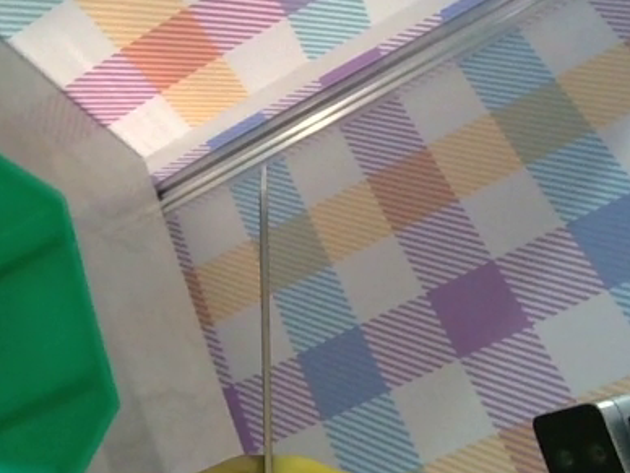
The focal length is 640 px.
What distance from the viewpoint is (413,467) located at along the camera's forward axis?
2.321ft

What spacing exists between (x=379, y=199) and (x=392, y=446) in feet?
1.005

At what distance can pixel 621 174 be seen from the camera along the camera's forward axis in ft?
2.501

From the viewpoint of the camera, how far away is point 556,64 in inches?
32.83

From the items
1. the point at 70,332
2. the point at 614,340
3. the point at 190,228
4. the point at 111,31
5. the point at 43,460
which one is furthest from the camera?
the point at 190,228

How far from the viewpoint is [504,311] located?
0.743m

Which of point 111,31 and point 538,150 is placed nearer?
point 111,31

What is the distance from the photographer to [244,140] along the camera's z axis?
0.891 metres

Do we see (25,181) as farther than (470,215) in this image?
No

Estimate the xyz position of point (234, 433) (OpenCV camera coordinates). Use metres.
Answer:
(-0.087, 0.212, 0.680)

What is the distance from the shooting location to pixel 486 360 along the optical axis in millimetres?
728

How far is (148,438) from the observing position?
499mm

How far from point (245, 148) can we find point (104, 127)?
205mm

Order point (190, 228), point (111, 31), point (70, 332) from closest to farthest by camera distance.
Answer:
1. point (70, 332)
2. point (111, 31)
3. point (190, 228)

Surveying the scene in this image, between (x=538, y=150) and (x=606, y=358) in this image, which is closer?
(x=606, y=358)

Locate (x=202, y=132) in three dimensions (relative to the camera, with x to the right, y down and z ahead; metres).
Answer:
(-0.153, -0.140, 0.854)

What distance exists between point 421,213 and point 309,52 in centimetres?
24.6

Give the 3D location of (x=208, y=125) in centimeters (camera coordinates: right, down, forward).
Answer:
(-14.3, -14.7, 84.7)

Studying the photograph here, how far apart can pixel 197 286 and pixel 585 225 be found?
488mm

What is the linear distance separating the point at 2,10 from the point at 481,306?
1.946 ft

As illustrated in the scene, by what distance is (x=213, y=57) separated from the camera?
2.461 ft

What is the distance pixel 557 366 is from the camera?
70.6cm

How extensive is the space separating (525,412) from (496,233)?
0.208 m
